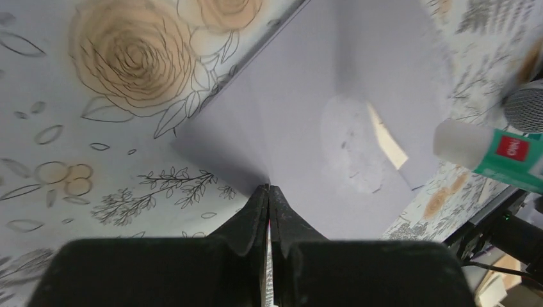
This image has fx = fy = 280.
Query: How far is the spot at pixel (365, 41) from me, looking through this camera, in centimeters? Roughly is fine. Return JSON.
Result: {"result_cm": 15}
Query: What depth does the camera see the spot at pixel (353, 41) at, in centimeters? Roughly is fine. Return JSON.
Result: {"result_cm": 14}
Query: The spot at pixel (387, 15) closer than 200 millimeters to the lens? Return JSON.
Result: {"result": true}
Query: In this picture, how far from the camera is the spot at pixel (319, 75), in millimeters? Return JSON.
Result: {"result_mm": 141}
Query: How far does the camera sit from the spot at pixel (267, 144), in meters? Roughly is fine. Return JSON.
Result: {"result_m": 0.14}
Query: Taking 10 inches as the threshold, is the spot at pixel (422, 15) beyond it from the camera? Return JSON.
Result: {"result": false}
